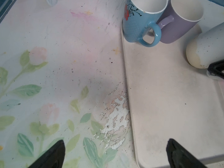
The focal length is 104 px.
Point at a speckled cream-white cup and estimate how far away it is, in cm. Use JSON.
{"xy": [216, 43], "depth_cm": 22.6}
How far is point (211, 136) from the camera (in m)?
0.26
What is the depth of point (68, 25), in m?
0.28
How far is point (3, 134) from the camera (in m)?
0.20
